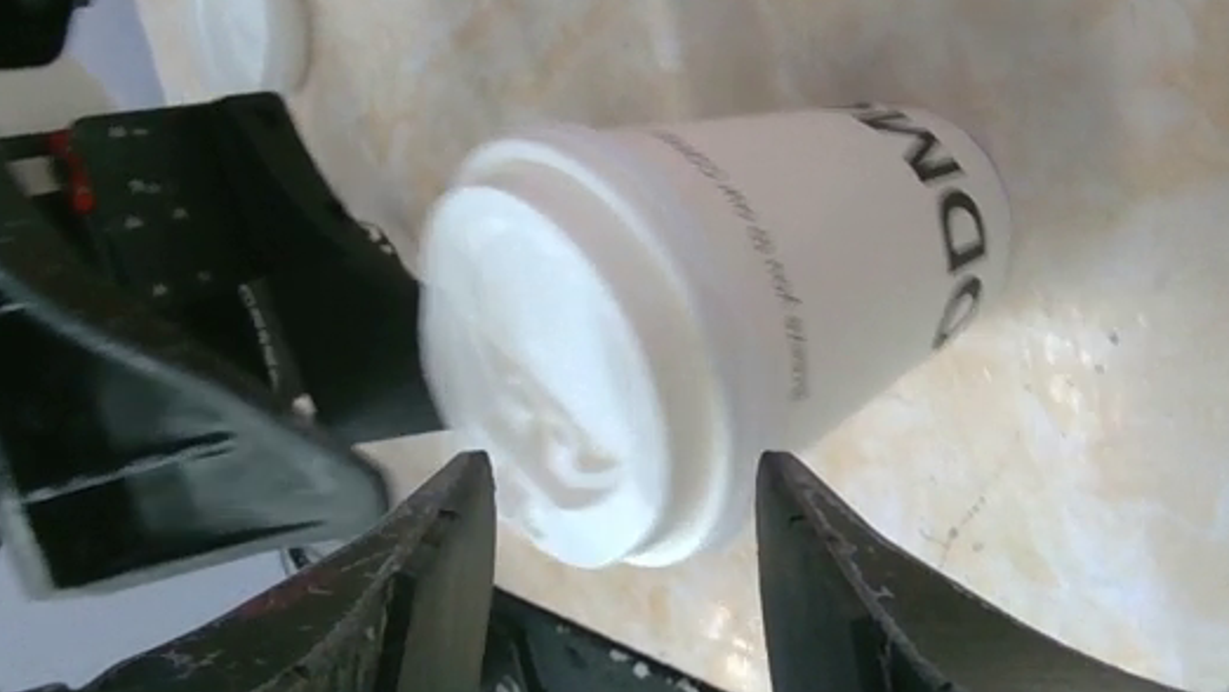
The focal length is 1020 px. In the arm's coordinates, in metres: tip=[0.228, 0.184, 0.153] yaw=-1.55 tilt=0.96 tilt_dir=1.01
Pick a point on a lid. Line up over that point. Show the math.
Lid: pixel (552, 311)
Where the gripper would land: (1097, 266)
Offset right in the picture ~ -0.038 m
Offset up in the picture ~ 0.009 m, after correcting for the viewing angle (in raw pixels, the point is below the landing spot)
Picture right, in the arm's axes = (cos(yaw), sin(yaw)) = (cos(-1.55), sin(-1.55)) = (0.021, -1.000)
Picture up, in the arm's axes = (-sin(yaw), cos(yaw)) = (1.000, 0.021)
Move = offset right * picture right + offset up * picture up = -0.038 * (0.021, -1.000) + 0.009 * (1.000, 0.021) = (0.008, 0.038) m
New position = tip + move = (0.228, 0.184) + (0.008, 0.038) = (0.236, 0.222) m
Length of the move = sqrt(0.008**2 + 0.038**2) = 0.039 m
Lined up before the move (within 0.02 m)? 0.039 >= 0.02, so no
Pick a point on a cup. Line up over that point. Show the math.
Cup: pixel (698, 276)
Where the gripper would land: (1097, 266)
Offset right in the picture ~ -0.016 m
Offset up in the picture ~ 0.018 m
Picture right, in the arm's axes = (cos(yaw), sin(yaw)) = (cos(-1.55), sin(-1.55)) = (0.021, -1.000)
Picture up, in the arm's axes = (-sin(yaw), cos(yaw)) = (1.000, 0.021)
Move = offset right * picture right + offset up * picture up = -0.016 * (0.021, -1.000) + 0.018 * (1.000, 0.021) = (0.018, 0.016) m
New position = tip + move = (0.228, 0.184) + (0.018, 0.016) = (0.246, 0.200) m
Length of the move = sqrt(0.018**2 + 0.016**2) = 0.024 m
Lined up before the move (within 0.02 m)? 0.024 >= 0.02, so no
